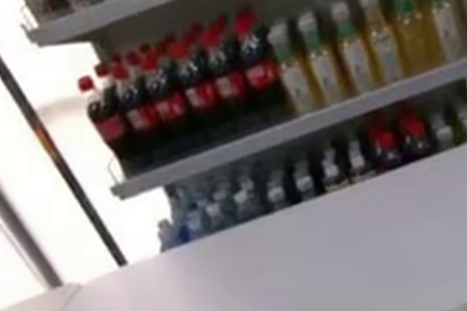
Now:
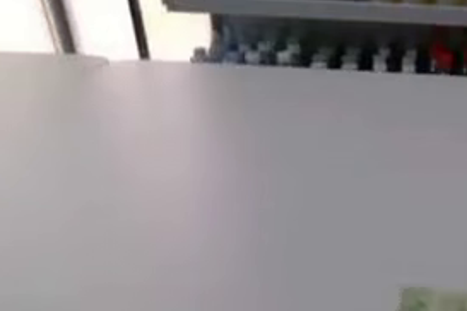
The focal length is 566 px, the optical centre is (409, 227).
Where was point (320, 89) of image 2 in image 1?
[283, 232]
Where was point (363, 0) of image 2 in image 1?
[293, 118]
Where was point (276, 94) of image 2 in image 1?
[245, 254]
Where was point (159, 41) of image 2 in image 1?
[124, 225]
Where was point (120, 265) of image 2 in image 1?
out of view
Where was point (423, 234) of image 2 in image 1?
out of view
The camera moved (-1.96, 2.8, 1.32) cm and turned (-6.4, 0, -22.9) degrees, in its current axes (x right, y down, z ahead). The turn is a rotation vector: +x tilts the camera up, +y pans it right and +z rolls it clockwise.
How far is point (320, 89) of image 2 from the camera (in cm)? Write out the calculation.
In image 1: (283, 232)
Lens distortion: small
With the camera's turn undone = (283, 232) rotated by (6.4, 0, 22.9) degrees = (302, 120)
Parallax in y = 120 - 89 = 31 px
Pixels from centre = 120 - 227 = -107 px
Depth = (focal length * move down - pixels from centre * move ahead) / parallax = (566 * 2.8 - (-107) * 1.32) / 31 = (1584.8 - (-141.24)) / 31 = 1726.04 / 31 = 55.7 cm
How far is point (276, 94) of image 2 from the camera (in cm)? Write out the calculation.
In image 1: (245, 254)
Lens distortion: small
With the camera's turn undone = (245, 254) rotated by (6.4, 0, 22.9) degrees = (259, 126)
Parallax in y = 126 - 94 = 32 px
Pixels from centre = 126 - 227 = -101 px
Depth = (focal length * move down - pixels from centre * move ahead) / parallax = (566 * 2.8 - (-101) * 1.32) / 32 = (1584.8 - (-133.32)) / 32 = 1718.12 / 32 = 53.7 cm
